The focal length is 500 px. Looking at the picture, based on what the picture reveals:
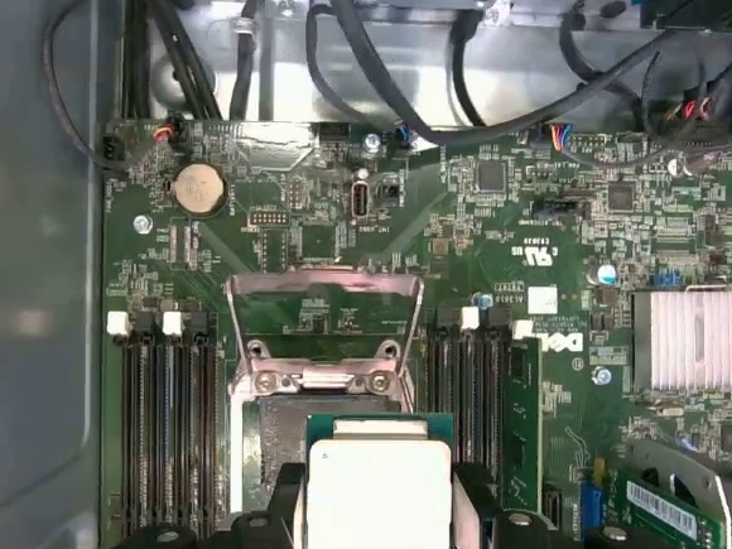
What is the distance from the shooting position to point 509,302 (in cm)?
21.5

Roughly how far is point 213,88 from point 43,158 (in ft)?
0.240

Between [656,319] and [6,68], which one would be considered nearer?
[6,68]

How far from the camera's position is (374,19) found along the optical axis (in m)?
0.224

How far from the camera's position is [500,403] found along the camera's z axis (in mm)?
212

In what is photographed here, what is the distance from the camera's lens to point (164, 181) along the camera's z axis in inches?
7.95

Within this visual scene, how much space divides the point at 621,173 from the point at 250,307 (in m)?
0.169

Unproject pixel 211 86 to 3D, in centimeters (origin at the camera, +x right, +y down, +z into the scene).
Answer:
(-6.4, -7.8, 20.7)

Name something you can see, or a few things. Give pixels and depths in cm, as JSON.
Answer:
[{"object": "open metal-framed socket", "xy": [287, 425], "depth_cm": 19.8}, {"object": "cpu", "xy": [377, 504], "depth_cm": 14.8}, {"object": "finned heat sink", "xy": [694, 340], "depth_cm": 21.5}]

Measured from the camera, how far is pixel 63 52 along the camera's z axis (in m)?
0.176

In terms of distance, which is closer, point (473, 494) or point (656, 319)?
point (473, 494)

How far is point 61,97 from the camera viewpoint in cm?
17.5

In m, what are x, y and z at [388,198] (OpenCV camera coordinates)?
(0.009, -0.031, 0.211)

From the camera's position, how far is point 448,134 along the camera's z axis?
0.691 ft

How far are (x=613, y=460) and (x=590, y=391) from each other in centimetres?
2.9

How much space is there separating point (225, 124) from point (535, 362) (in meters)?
0.155

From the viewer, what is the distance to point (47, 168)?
6.57 inches

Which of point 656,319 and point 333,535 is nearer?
point 333,535
